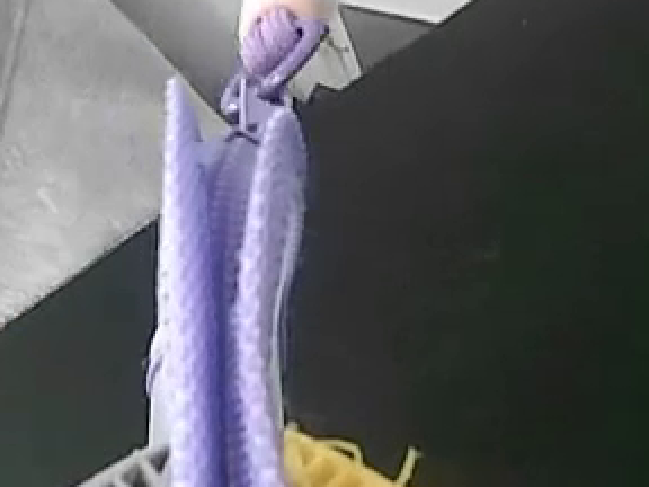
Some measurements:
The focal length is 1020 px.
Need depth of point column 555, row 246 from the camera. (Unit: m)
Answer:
Somewhere near 0.404 m.
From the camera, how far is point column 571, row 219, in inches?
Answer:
Maybe 16.3 in.
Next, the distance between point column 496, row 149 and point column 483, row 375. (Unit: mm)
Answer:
Just about 139 mm.
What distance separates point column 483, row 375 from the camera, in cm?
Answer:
Estimated at 36.7 cm.
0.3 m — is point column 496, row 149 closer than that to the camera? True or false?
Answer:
false
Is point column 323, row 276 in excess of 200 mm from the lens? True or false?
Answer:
true
